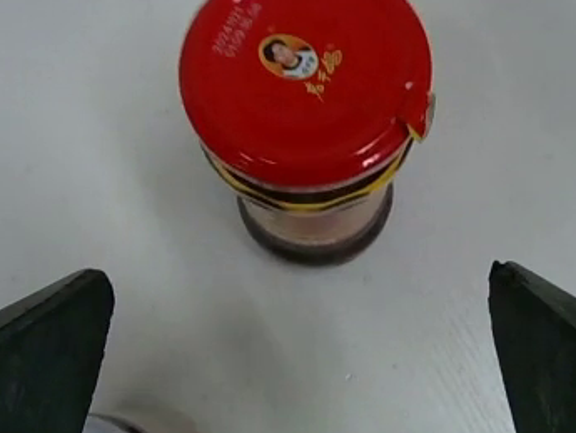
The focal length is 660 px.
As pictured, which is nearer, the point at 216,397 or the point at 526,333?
the point at 526,333

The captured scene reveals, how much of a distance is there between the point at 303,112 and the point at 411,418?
0.522 feet

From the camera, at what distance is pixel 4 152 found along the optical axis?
312 millimetres

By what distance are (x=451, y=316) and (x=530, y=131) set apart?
0.307ft

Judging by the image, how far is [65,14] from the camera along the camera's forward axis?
329mm

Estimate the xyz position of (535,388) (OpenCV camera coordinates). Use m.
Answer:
(0.044, 0.031, 0.117)

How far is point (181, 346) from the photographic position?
0.932 feet

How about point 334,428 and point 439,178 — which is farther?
point 439,178

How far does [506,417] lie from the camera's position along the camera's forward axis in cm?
26.8

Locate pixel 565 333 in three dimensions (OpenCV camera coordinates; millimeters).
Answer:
(43, 18, 102)

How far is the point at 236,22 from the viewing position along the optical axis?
17.1cm

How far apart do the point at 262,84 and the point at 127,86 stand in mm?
169

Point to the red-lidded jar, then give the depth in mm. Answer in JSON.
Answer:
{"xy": [304, 76], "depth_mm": 166}

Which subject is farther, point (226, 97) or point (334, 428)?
point (334, 428)

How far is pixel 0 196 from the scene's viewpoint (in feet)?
1.007

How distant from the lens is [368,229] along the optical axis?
0.863 ft

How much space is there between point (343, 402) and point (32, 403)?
180 millimetres

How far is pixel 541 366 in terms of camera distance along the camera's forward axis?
4.46 inches
